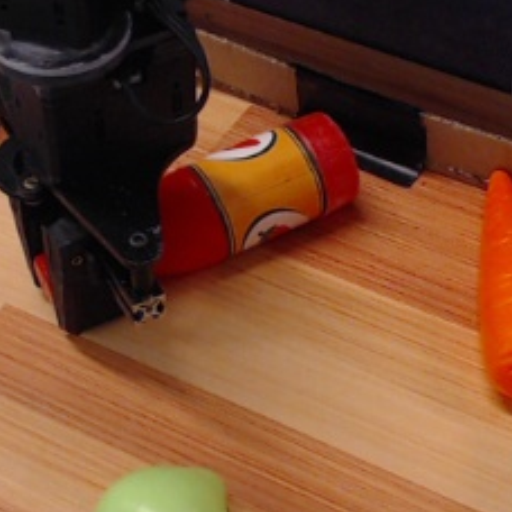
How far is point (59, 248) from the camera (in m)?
0.393
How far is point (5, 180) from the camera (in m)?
0.423
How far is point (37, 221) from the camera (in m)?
0.430
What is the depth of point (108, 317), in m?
0.434
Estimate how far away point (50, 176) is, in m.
0.385
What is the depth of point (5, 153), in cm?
41.7
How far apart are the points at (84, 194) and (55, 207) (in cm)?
5.3
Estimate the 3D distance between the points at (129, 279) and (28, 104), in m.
0.057
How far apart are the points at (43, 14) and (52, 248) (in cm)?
7.8
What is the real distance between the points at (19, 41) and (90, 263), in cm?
7.2
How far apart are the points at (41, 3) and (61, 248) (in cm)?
7.7
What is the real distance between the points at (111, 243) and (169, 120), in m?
0.043
